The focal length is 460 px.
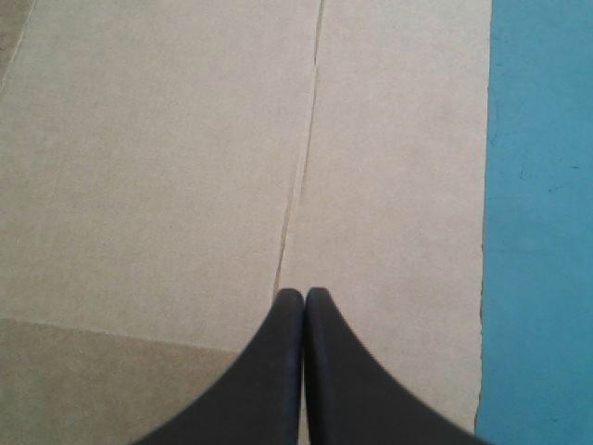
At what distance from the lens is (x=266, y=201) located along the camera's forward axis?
0.808ft

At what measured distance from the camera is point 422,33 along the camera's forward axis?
0.901 feet

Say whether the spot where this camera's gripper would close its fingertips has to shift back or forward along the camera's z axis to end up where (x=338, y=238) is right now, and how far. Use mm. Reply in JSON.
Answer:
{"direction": "forward", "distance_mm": 116}

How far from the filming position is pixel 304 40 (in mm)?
278

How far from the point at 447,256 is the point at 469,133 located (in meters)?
0.070

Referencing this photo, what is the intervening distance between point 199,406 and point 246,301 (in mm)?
163

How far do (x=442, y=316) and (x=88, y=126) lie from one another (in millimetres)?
217

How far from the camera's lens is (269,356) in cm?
8.5

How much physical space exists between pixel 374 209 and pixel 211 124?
0.104 meters

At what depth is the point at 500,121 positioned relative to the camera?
0.827ft

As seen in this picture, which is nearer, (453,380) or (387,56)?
(453,380)

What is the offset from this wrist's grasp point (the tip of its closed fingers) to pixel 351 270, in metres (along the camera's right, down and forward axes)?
(0.027, 0.003, 0.111)

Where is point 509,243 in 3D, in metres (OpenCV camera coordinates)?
(0.107, 0.021, 0.232)

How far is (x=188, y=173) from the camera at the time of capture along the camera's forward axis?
0.829ft

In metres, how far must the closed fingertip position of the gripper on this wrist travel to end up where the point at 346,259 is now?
0.115

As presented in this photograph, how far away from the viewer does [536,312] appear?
0.221 metres

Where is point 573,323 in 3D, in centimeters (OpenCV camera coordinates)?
(13.1, 5.8, 21.8)

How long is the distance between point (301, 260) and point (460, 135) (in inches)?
4.37

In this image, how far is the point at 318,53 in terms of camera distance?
0.903 ft

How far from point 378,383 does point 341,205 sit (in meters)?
0.171

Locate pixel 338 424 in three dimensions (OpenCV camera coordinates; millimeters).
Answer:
(6, 31, 64)

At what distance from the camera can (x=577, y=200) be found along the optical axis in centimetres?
23.6

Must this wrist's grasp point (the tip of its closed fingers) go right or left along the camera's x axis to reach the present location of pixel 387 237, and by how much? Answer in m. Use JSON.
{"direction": "right", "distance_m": 0.046}
